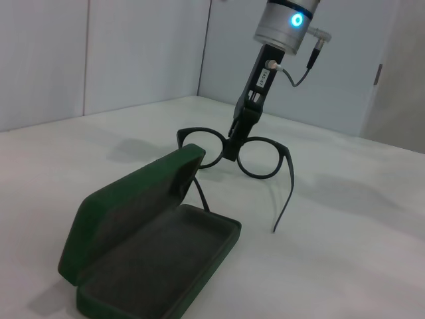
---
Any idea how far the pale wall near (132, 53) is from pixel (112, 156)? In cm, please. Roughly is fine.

about 27 cm

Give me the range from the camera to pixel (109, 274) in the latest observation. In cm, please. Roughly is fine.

about 29 cm

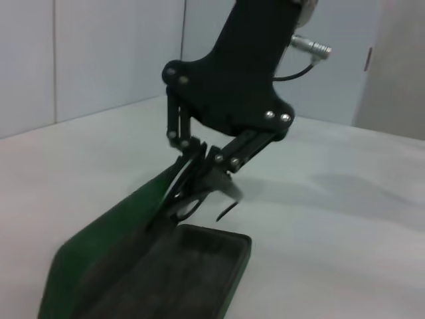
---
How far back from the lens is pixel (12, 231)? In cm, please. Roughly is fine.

about 33 cm

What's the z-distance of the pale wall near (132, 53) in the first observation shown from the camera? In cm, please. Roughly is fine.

about 73 cm

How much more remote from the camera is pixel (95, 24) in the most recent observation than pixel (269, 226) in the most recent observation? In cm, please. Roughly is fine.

about 23 cm

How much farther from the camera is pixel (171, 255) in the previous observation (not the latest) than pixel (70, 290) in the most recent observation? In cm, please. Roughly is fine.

14 cm

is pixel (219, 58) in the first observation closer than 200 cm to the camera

yes

